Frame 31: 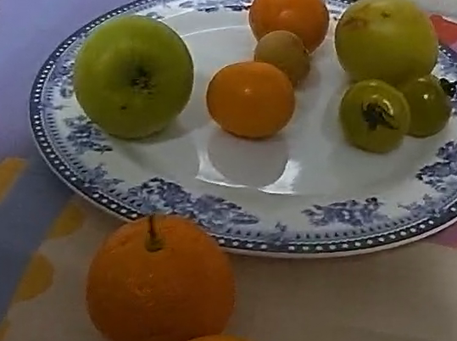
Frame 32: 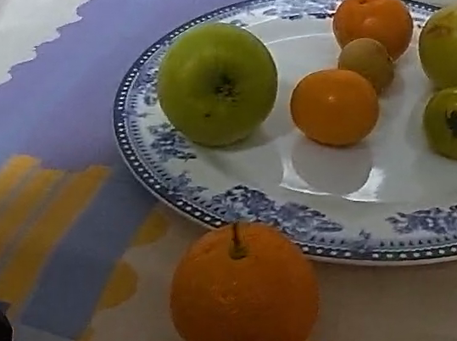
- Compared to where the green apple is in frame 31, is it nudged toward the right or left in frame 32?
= right
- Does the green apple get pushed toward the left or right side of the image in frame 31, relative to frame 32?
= left
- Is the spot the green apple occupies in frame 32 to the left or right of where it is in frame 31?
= right
